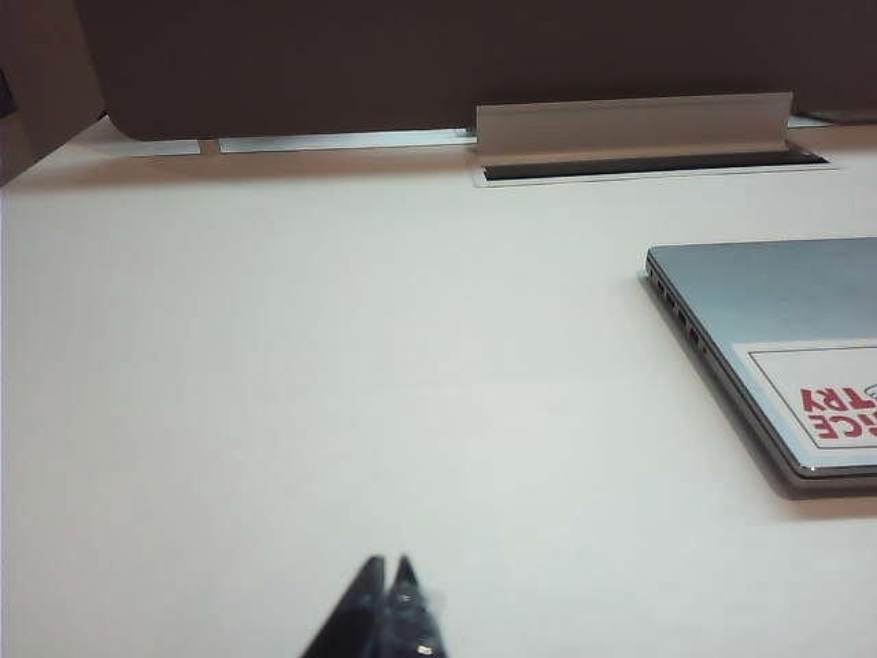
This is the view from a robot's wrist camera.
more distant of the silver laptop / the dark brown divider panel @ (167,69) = The dark brown divider panel.
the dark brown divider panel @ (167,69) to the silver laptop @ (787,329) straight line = 69 cm.
